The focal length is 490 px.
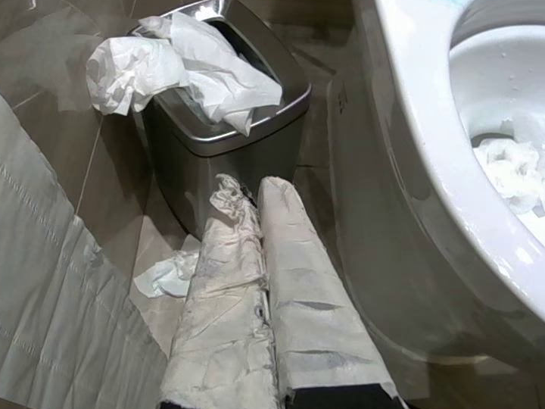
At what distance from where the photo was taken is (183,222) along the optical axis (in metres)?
0.763

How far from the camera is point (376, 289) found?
0.702 metres

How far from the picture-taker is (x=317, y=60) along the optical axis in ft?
3.470

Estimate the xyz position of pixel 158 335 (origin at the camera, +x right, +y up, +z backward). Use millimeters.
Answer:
(-164, -188, -691)

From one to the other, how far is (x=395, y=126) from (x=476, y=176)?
0.301 feet

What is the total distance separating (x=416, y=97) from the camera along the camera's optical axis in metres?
0.410

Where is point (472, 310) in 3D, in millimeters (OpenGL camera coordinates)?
(163, -89, -429)

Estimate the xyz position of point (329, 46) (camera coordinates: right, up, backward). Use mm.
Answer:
(117, 334, -1089)

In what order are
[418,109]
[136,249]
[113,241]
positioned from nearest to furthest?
[418,109], [113,241], [136,249]

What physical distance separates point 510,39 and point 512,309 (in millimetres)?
340

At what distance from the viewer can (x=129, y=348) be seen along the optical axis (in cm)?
36.2

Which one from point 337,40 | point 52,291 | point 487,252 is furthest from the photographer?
point 337,40

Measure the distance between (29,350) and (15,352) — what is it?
13mm

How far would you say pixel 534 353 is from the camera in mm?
365

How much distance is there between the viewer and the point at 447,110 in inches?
15.93

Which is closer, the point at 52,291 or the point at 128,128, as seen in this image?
the point at 52,291

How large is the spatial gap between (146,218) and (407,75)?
494 millimetres

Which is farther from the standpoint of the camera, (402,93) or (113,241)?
(113,241)

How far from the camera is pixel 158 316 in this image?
703mm

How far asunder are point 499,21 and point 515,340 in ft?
1.107

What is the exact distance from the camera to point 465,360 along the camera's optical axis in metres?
0.709

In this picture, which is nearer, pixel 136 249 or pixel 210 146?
pixel 210 146

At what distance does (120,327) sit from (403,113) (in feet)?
0.898
